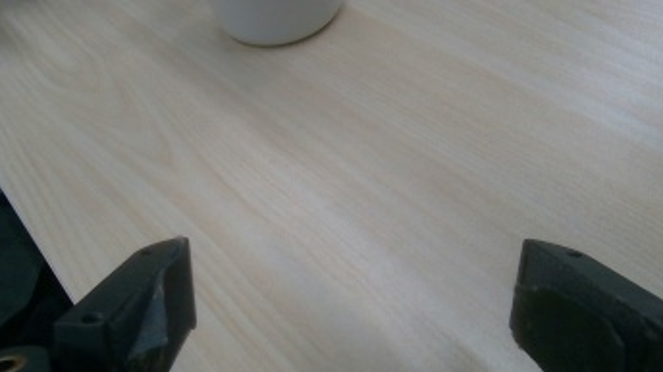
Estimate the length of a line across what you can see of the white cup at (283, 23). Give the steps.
Real size ≈ 5.2 cm
Edge pixels: (222, 23), (326, 23)
Apparent size = 326 - 222 = 104 px
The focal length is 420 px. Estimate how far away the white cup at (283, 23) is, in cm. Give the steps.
Distance from the camera = focal length * real size / apparent size = 420 * 5.2 / 104 = 21.0 cm
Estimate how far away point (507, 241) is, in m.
0.14
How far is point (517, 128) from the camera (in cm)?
16.6
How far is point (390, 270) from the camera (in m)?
0.14
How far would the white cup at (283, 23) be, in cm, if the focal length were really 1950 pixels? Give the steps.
Distance from the camera = focal length * real size / apparent size = 1950 * 5.2 / 104 = 97.5 cm
